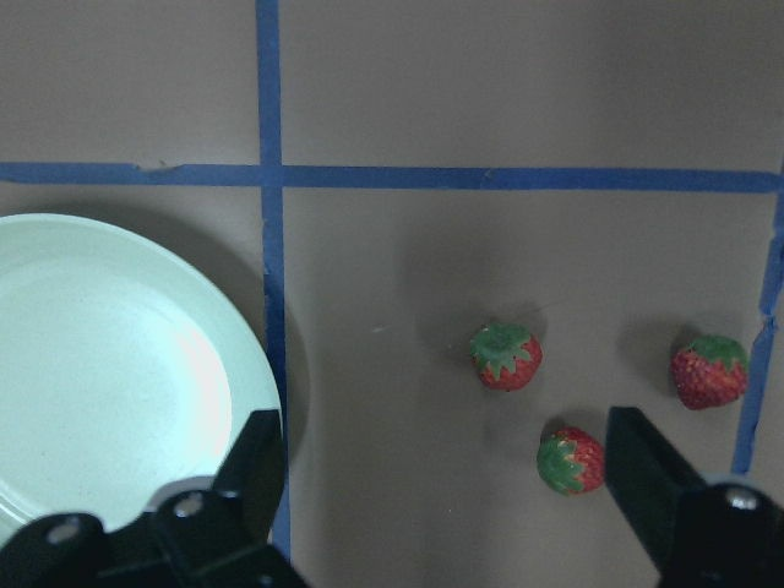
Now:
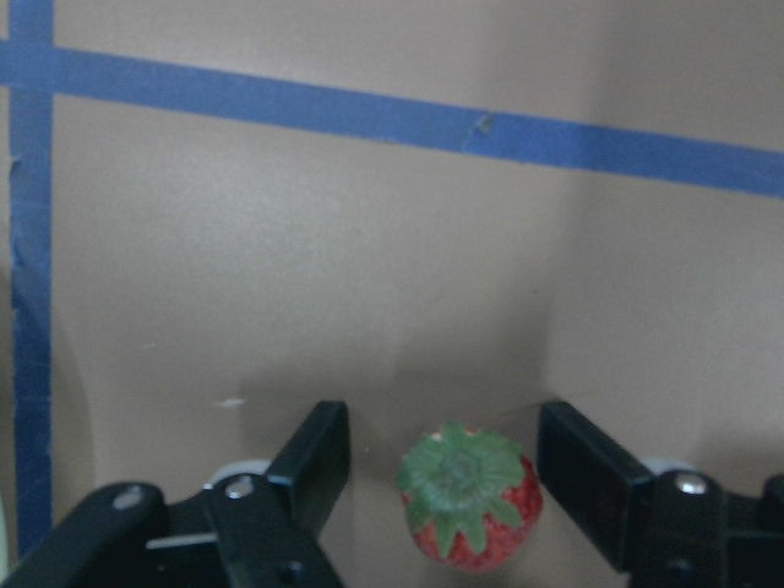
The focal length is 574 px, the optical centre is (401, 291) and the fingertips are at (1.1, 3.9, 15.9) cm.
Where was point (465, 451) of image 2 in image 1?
[501, 332]
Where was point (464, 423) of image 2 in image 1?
[499, 323]
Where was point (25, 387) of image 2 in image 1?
[272, 335]
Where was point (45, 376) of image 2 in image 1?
[282, 328]
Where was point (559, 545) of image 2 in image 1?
[556, 386]
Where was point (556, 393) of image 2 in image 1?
[544, 304]
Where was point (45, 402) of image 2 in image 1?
[283, 342]
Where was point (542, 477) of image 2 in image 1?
[542, 342]
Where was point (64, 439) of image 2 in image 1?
[292, 361]
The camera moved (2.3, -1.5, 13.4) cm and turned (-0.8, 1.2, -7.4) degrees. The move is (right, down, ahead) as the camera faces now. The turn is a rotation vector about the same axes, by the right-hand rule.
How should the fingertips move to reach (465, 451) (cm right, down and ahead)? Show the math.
Match in image 1: (501, 332)
Lens distortion: small
With the camera's turn undone = (501, 332) rotated by (0.8, -1.2, 7.4) degrees = (483, 336)
Shift in y = 336 − 451 = -115 px
Pixels from centre = 336 − 291 = 45 px
Depth = (focal length × move down − pixels from centre × move ahead) / shift = (574 × (-1.5) − 45 × 13.4) / (-115) = (-861 − 603) / (-115) = -1464 / (-115) = 12.7 cm
Right of the camera = (x − centre x) × depth / focal length = (465 − 401) × 12.7 / 574 = 1.4 cm
Down from the camera = (y − centre y) × depth / focal length = (451 − 291) × 12.7 / 574 = 3.5 cm
From the fingertips = (right, down, depth) − fingertips = (1.4, 3.5, 12.7) − (1.1, 3.9, 15.9) = (0.3, -0.4, -3.2) cm
Between the fingers? maybe
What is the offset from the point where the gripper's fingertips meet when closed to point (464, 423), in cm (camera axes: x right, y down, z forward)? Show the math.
Match in image 1: (499, 323)
Lens distortion: small
With the camera's turn undone = (499, 323) rotated by (0.8, -1.2, 7.4) degrees = (482, 326)
Shift in y = 326 − 423 = -97 px
Pixels from centre = 326 − 291 = 35 px
Depth = (focal length × move down − pixels from centre × move ahead) / shift = (574 × (-1.5) − 35 × 13.4) / (-97) = (-861 − 469) / (-97) = -1330 / (-97) = 13.7 cm
Right of the camera = (x − centre x) × depth / focal length = (464 − 401) × 13.7 / 574 = 1.5 cm
Down from the camera = (y − centre y) × depth / focal length = (423 − 291) × 13.7 / 574 = 3.2 cm
From the fingertips = (right, down, depth) − fingertips = (1.5, 3.2, 13.7) − (1.1, 3.9, 15.9) = (0.4, -0.7, -2.2) cm
Between the fingers? maybe
